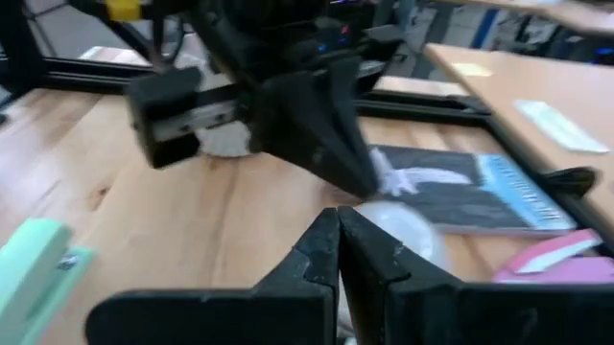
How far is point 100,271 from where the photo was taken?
24.9 cm

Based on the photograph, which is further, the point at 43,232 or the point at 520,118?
the point at 520,118

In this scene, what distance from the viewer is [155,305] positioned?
0.110 ft

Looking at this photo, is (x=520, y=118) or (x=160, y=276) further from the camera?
(x=520, y=118)

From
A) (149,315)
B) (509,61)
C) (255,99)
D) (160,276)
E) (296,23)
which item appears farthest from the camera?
(509,61)

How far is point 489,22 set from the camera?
3.049 meters

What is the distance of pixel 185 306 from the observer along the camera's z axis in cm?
3.4

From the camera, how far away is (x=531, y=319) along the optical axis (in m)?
0.034

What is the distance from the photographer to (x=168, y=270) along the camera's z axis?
0.848 feet

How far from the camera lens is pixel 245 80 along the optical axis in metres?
0.163

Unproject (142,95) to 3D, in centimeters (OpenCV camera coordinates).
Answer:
(-6.9, -3.2, 12.9)

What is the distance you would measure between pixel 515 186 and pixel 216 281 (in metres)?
0.378

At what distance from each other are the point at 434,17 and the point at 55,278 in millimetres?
2063

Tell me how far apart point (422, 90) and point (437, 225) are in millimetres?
361

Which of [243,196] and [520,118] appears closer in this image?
[243,196]

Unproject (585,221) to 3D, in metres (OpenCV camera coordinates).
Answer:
(0.311, 0.057, 0.344)

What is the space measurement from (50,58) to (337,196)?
0.483 metres

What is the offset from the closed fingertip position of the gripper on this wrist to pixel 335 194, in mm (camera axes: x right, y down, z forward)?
(20, 7, 236)

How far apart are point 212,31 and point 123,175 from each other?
0.737ft

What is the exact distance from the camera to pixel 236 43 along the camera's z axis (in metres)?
0.174

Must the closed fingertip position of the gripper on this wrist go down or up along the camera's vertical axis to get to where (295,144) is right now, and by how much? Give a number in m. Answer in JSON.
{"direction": "up", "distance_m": 0.034}

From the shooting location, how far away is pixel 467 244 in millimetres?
324

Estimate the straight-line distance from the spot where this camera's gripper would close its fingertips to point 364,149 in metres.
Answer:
0.073

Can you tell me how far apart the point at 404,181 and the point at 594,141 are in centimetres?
44.8

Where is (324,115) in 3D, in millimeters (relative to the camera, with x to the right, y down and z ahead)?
(9, -30, 169)

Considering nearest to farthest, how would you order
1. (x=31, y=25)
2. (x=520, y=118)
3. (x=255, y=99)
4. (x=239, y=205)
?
1. (x=255, y=99)
2. (x=239, y=205)
3. (x=31, y=25)
4. (x=520, y=118)

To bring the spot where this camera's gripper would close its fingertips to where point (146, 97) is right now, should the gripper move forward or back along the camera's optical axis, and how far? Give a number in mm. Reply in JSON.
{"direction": "forward", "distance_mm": 20}
